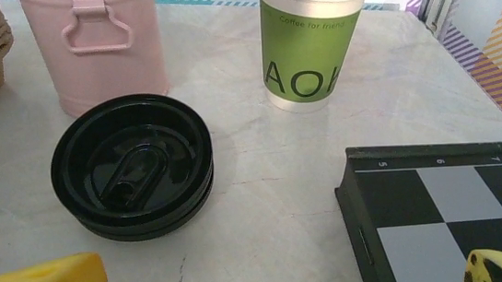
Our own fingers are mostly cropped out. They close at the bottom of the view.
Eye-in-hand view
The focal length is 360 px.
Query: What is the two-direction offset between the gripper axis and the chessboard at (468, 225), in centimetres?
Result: Shift 10.1 cm to the right and 5.9 cm down.
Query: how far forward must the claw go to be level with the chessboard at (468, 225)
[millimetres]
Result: That'd be 87 mm.
